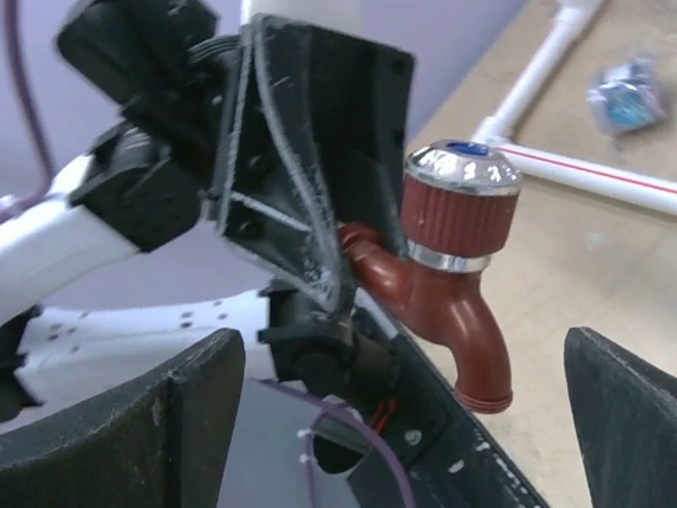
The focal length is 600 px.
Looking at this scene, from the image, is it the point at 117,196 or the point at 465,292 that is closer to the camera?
the point at 465,292

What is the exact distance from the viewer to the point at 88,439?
0.084 metres

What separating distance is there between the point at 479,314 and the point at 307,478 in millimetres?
457

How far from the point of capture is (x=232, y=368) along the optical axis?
142mm

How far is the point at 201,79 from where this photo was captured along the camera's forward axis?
32.6 centimetres

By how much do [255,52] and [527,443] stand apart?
0.350 m

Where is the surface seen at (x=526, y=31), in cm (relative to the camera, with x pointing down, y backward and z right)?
(-27.0, -71.7, 22.9)

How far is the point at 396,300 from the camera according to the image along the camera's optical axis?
0.220 metres

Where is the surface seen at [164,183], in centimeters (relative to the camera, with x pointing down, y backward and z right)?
(-4.0, -36.2, -9.8)

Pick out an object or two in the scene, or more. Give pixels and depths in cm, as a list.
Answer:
- faucet [452,293]: 20.0 cm

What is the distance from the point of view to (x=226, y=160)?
0.277 metres

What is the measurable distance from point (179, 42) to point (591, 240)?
360 mm

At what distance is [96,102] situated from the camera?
0.664m

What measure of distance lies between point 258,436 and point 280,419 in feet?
0.122

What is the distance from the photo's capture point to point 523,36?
0.714 meters

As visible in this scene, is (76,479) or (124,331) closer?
(76,479)

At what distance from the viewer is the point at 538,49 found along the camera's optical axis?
0.681m

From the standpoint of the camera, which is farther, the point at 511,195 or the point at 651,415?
the point at 511,195
